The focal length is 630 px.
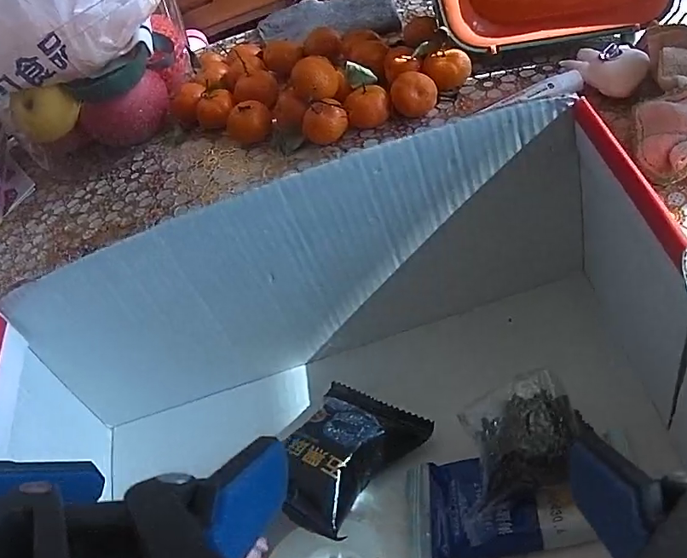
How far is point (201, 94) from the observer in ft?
1.732

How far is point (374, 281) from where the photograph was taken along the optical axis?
0.292 m

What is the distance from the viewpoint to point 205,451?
1.007 ft

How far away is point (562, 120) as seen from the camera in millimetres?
240

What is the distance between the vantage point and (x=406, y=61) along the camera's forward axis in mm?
457

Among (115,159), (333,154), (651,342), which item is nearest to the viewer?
(651,342)

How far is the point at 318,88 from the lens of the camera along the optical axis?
445 mm

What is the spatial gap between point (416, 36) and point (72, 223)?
12.58 inches

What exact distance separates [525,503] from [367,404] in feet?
0.274

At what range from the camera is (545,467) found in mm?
218

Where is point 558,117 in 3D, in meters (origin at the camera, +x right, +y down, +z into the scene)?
(0.085, -0.066, 0.239)

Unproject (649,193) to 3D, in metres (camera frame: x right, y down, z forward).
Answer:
(0.099, -0.029, 0.189)

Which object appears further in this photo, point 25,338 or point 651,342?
point 25,338

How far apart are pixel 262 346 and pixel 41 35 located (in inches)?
12.81

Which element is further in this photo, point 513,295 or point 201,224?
point 513,295

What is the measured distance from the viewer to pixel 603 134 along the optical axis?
0.218 m

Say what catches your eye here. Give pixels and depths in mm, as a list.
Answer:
- dark bag (522,417): 233 mm

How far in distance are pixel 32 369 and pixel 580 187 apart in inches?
10.53
